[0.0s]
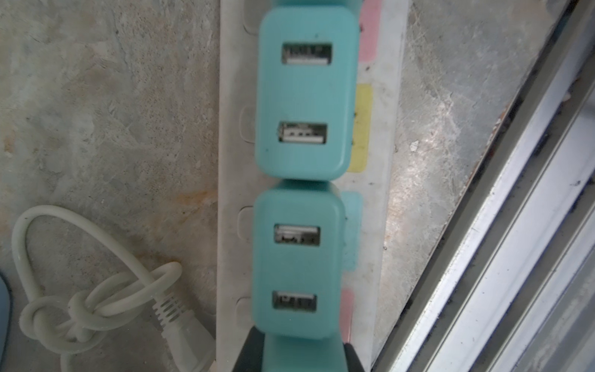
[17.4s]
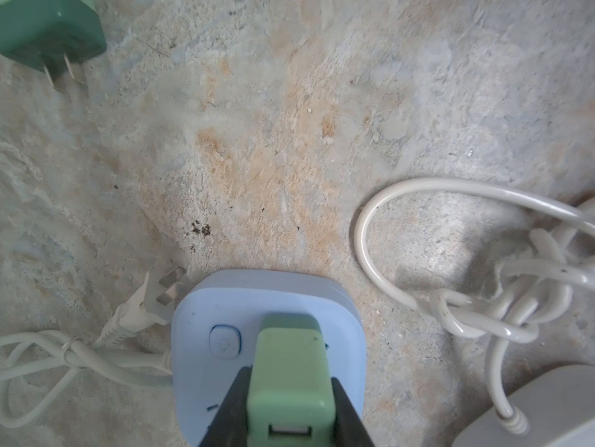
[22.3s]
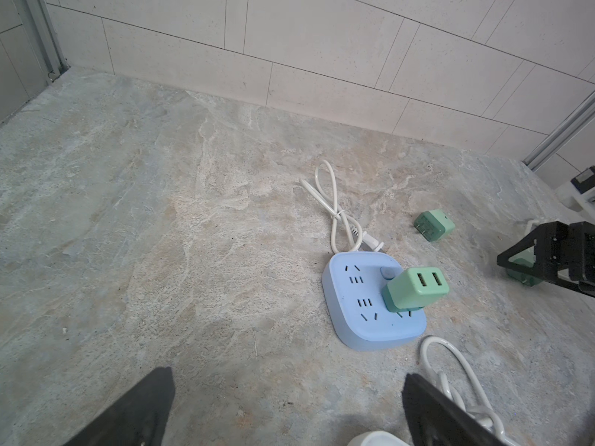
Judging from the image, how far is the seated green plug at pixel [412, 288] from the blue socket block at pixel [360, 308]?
about 5.3 cm
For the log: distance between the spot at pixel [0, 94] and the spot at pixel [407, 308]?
about 64.9 cm
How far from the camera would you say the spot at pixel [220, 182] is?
about 35.7 cm
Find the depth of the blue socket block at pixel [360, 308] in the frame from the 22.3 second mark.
about 24.6 cm
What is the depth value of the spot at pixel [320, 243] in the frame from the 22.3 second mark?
about 33.2 cm
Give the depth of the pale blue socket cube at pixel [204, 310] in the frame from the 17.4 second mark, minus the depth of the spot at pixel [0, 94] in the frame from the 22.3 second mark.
-27.2 cm
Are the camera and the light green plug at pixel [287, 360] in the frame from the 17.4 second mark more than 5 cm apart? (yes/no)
yes
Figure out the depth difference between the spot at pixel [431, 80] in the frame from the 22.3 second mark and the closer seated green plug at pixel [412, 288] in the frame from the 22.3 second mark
about 37.5 cm
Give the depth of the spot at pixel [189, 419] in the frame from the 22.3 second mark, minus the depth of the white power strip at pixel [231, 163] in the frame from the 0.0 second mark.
6.5 cm
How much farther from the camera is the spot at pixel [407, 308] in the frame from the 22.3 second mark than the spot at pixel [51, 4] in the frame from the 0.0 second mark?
10.5 cm
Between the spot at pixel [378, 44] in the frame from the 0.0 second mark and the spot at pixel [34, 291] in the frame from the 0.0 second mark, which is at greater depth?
the spot at pixel [34, 291] in the frame from the 0.0 second mark
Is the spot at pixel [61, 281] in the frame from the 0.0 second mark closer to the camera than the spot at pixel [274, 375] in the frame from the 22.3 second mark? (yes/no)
yes
